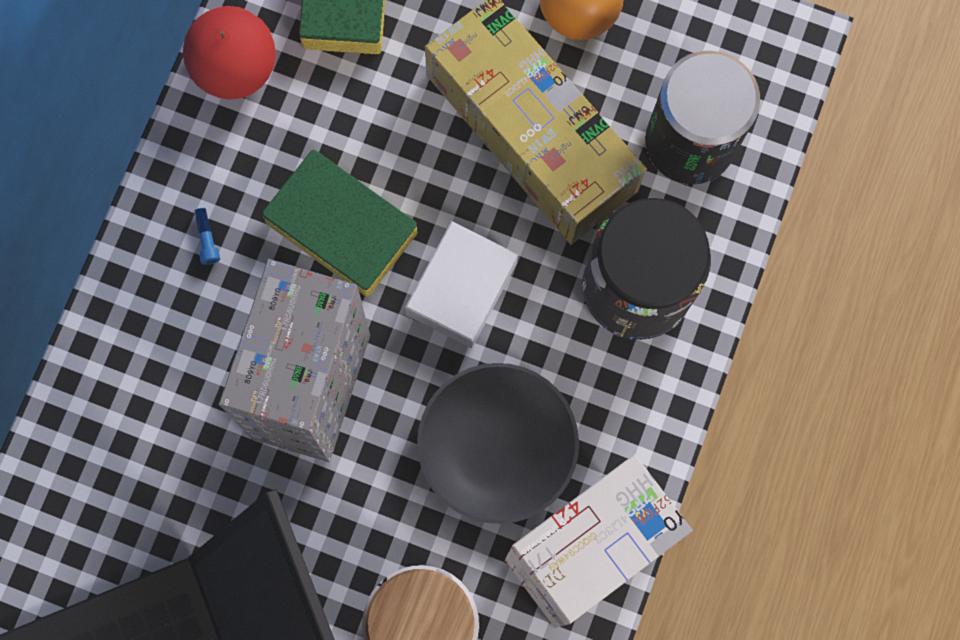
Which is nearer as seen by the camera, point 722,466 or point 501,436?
point 501,436

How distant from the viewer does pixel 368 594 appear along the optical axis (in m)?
1.22

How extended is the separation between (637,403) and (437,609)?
0.867 feet

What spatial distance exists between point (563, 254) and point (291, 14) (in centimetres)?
30.0

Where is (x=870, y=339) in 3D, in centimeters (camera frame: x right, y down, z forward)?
(47.7, 2.4, 195.5)

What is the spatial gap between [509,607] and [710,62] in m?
0.44

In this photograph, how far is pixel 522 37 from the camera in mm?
1243

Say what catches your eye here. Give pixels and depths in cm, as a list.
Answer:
- block (461, 284): 123.5 cm
- bowl (498, 443): 123.8 cm

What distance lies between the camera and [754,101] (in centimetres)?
118.7

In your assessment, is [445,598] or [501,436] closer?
[445,598]

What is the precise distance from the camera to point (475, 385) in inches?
48.69

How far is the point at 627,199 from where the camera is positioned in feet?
4.20

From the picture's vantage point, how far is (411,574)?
1.08m

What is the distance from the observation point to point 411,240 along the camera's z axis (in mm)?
1270

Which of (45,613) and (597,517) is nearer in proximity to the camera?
(597,517)

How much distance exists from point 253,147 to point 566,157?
0.26 meters

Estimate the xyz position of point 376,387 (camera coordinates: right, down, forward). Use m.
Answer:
(-0.081, 0.053, 1.249)

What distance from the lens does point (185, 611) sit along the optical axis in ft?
3.93
